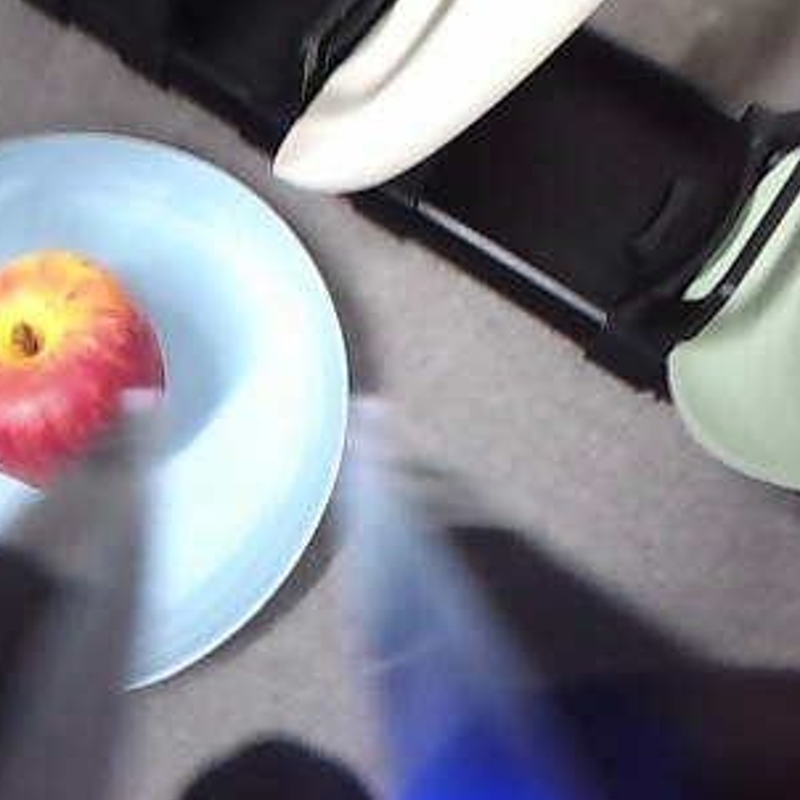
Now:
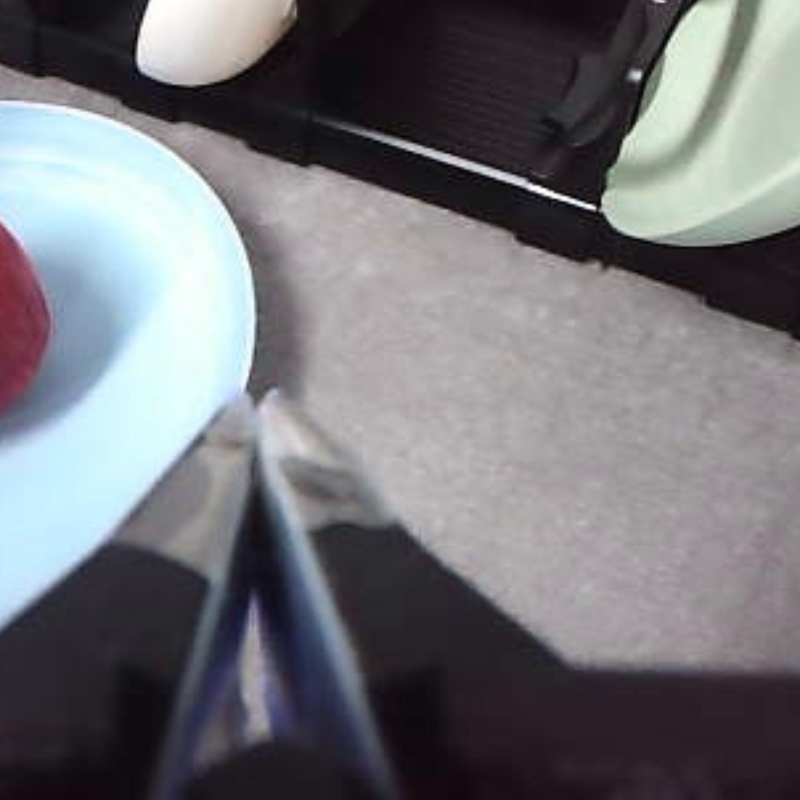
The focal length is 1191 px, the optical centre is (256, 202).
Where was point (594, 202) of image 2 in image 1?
[662, 355]
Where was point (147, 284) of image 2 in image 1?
[250, 346]
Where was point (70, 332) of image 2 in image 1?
[177, 374]
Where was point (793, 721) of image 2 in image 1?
on the gripper
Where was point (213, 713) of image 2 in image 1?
on the gripper
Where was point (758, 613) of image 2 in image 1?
hidden
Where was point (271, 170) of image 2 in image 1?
[372, 238]
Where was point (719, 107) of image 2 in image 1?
[792, 265]
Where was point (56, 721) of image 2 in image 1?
on the gripper
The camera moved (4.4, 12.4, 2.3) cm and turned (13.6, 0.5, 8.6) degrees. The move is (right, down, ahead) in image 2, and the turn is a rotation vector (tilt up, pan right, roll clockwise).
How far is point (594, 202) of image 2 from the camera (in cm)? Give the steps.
In image 1: (662, 355)
Lens distortion: small
Without the rotation = (662, 355) rotated by (-13.6, -0.5, -8.6) degrees = (714, 588)
Shift in y = 588 − 202 = 386 px
Pixels from centre = 588 − 202 = 386 px
Depth = (focal length × move down − pixels from centre × move ahead) / shift = (1191 × 12.4 − 386 × 2.3) / 386 = (14768.4 − 887.8) / 386 = 13880.6 / 386 = 36.0 cm
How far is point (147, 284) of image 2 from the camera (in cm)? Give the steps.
In image 1: (250, 346)
Lens distortion: small
Without the rotation = (250, 346) rotated by (-13.6, -0.5, -8.6) degrees = (284, 646)
Shift in y = 646 − 284 = 362 px
Pixels from centre = 646 − 202 = 444 px
Depth = (focal length × move down − pixels from centre × move ahead) / shift = (1191 × 12.4 − 444 × 2.3) / 362 = (14768.4 − 1021.2) / 362 = 13747.2 / 362 = 38.0 cm
